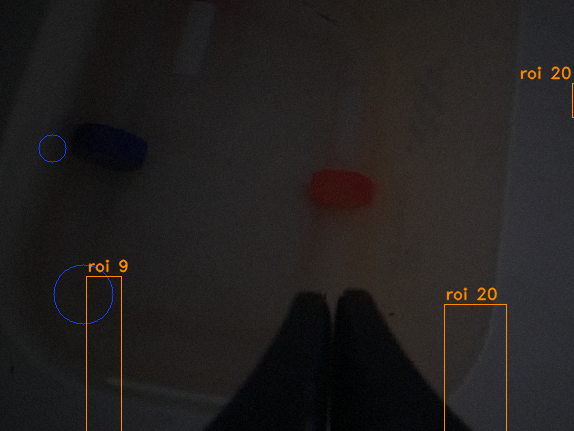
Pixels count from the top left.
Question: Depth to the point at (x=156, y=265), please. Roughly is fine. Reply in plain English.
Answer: Maybe 0.37 metres.

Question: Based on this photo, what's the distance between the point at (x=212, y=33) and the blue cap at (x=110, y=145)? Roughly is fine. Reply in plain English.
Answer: About 0.10 metres, straight-line.

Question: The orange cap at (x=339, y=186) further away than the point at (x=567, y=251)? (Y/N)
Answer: N.

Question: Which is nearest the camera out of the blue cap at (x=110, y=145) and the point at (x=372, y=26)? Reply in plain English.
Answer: It looks like the blue cap at (x=110, y=145) is nearer.

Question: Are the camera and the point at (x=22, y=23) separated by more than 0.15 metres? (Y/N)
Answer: Y.

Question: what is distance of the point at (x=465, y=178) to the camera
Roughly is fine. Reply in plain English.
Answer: Looks like 0.29 metres.

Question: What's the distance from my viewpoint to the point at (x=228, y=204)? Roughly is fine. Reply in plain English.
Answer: Roughly 0.38 metres.

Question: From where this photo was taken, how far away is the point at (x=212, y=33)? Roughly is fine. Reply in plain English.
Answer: The point at (x=212, y=33) sits about 0.40 metres away.

